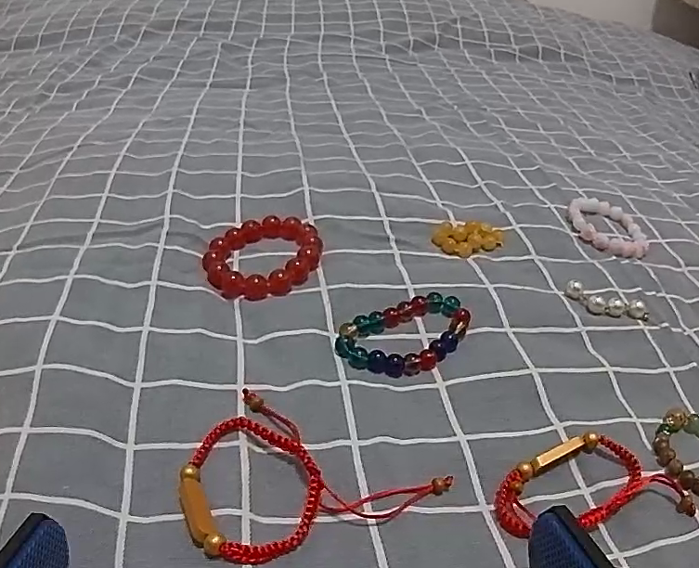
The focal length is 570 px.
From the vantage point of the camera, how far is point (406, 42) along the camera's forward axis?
891 millimetres

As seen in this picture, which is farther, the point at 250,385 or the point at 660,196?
the point at 660,196

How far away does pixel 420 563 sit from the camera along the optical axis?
0.19 m

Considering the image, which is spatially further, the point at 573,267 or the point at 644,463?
the point at 573,267

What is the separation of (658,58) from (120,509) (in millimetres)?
1261

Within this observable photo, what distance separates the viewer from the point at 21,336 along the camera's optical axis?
0.26 metres

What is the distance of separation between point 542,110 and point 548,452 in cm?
59.2

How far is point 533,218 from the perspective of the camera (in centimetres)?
42.0

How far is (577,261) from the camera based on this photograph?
381mm

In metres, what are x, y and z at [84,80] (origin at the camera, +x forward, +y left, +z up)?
(0.665, 0.340, 0.281)

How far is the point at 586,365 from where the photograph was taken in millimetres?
292

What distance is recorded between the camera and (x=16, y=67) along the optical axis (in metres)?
0.74

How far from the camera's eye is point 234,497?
206mm

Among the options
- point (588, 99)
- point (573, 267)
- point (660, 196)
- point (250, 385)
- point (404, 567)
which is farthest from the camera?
point (588, 99)

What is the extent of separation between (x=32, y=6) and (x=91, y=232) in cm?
93.1

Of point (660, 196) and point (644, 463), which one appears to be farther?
point (660, 196)

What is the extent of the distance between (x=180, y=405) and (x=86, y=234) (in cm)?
15.9

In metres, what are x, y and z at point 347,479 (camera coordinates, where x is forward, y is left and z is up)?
(0.222, 0.000, -0.079)

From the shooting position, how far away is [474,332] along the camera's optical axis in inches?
12.04

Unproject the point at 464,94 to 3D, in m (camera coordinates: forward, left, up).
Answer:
(0.724, -0.155, 0.255)

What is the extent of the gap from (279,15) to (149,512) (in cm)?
92.6

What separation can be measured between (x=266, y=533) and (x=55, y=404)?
115 millimetres

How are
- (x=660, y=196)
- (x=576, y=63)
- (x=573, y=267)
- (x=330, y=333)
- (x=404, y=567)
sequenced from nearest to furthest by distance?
(x=404, y=567)
(x=330, y=333)
(x=573, y=267)
(x=660, y=196)
(x=576, y=63)
